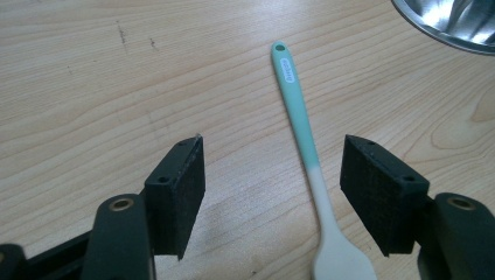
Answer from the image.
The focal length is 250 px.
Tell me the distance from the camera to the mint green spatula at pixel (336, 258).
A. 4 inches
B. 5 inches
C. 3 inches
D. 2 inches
B
